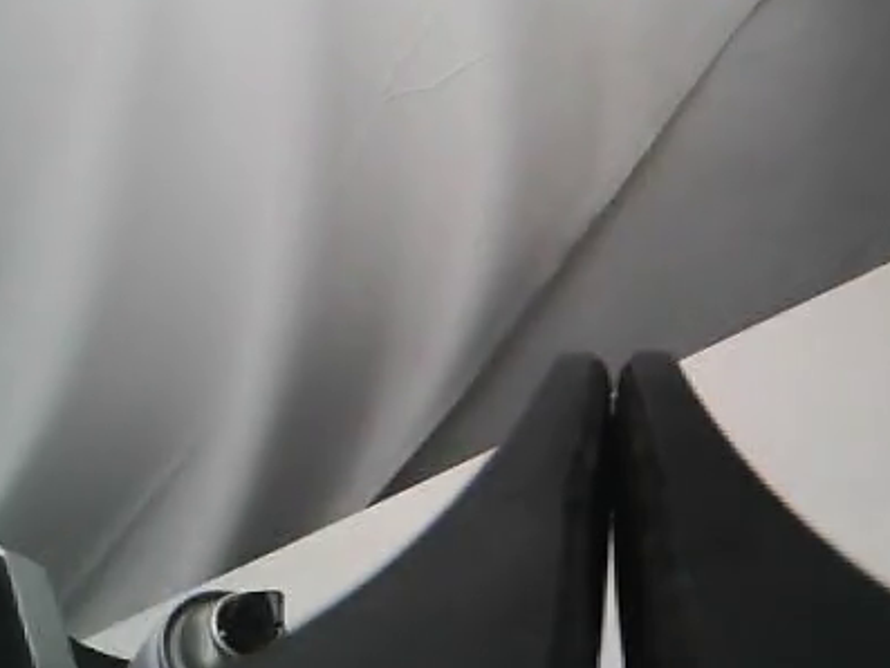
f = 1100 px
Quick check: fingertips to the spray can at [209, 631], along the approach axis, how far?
25.3 cm
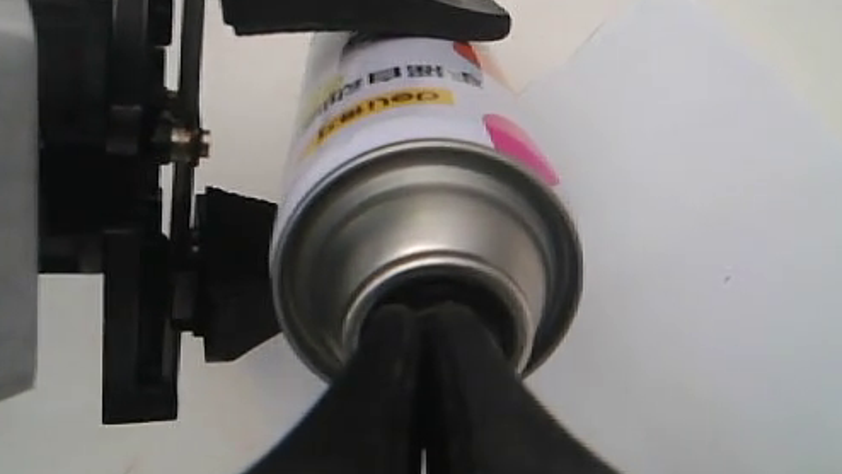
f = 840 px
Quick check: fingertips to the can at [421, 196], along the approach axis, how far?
2.9 cm
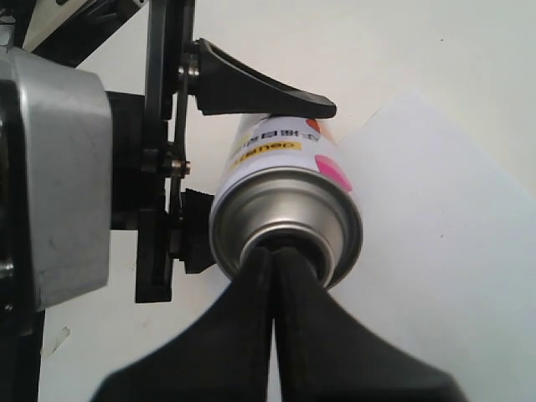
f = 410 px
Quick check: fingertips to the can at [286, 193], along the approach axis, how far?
3.0 cm
